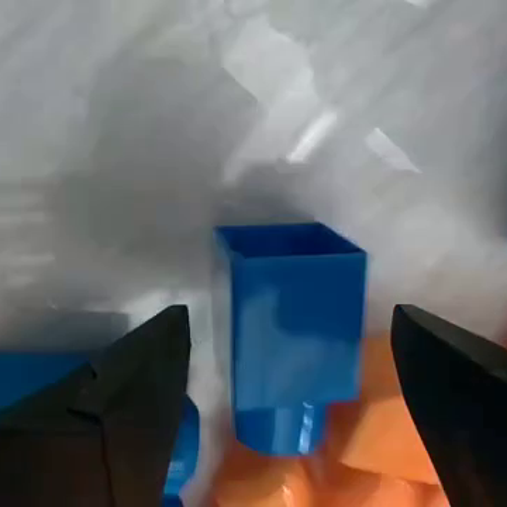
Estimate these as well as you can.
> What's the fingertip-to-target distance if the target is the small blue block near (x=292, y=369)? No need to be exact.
Looks like 1 centimetre.
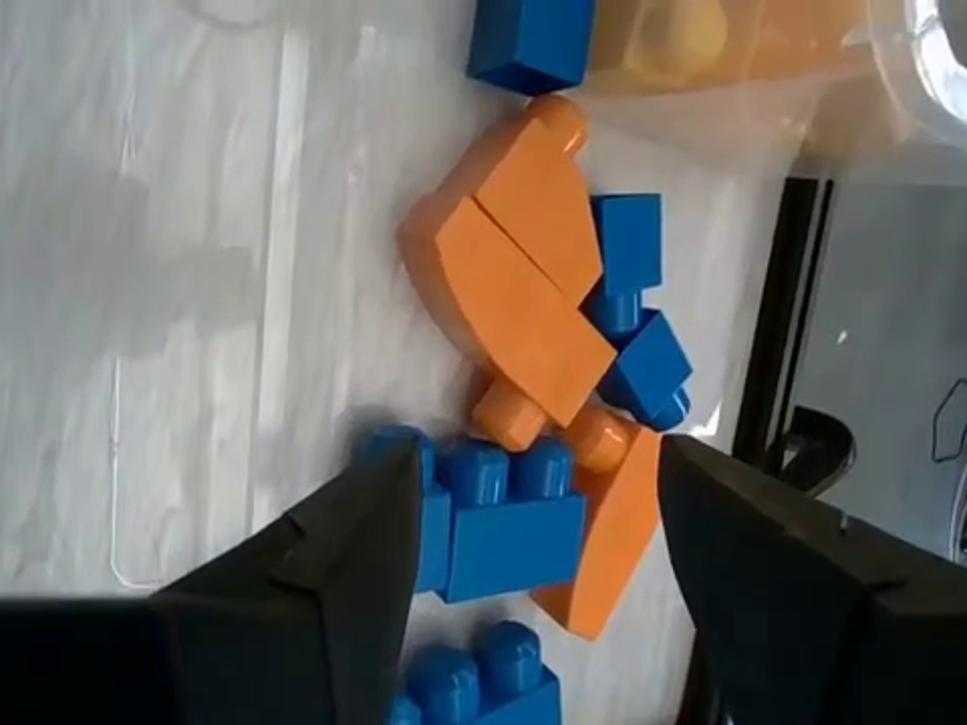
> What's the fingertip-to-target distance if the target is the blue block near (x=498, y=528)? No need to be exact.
Looks like 15 centimetres.
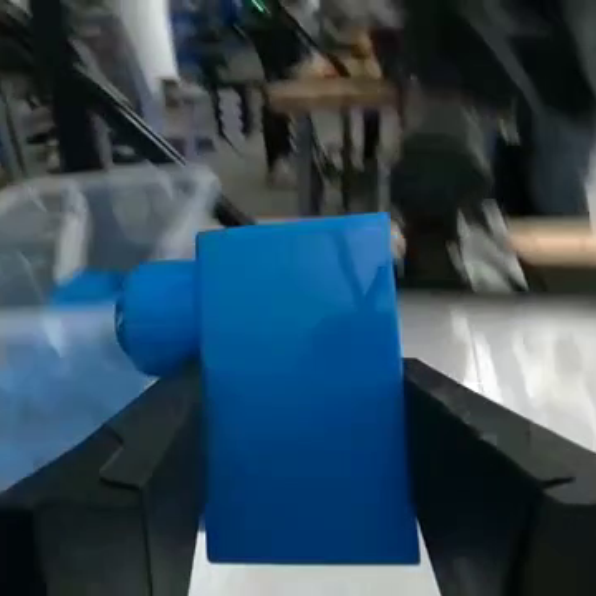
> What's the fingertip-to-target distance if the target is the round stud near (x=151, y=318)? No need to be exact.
Looks like 3 centimetres.
